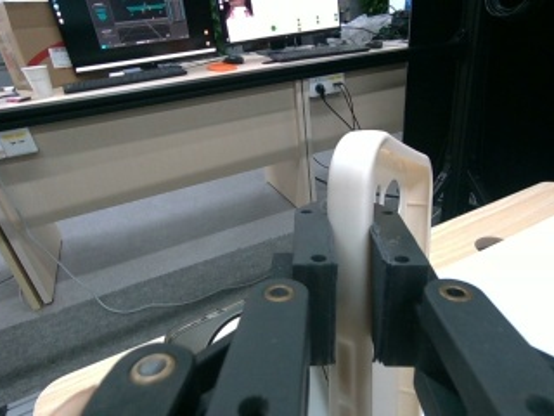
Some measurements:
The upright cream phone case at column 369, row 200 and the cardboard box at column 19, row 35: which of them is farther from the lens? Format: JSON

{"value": "cardboard box"}

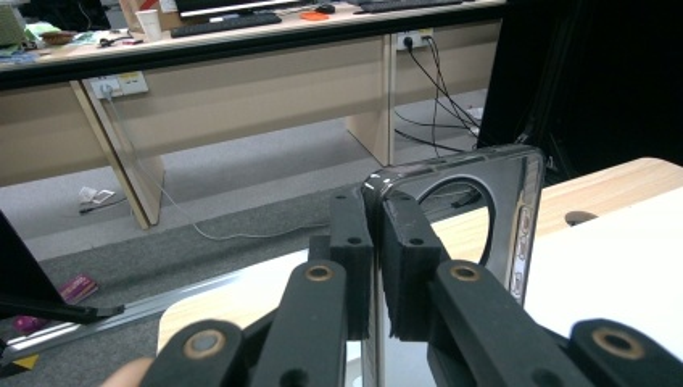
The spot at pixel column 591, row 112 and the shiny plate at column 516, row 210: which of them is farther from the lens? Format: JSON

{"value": "spot at pixel column 591, row 112"}

